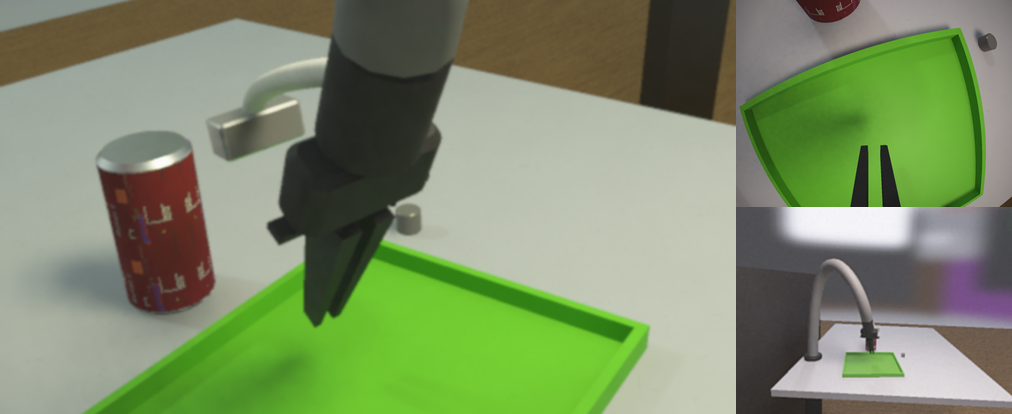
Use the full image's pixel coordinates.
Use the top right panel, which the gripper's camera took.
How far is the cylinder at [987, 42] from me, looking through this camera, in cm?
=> 12.5
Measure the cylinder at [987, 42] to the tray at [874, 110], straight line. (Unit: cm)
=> 16.2
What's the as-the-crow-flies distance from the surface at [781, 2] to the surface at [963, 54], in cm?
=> 23.3
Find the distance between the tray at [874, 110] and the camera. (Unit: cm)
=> 14.1
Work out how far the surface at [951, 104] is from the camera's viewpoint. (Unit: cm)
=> 14.5
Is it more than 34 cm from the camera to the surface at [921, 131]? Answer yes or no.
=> no
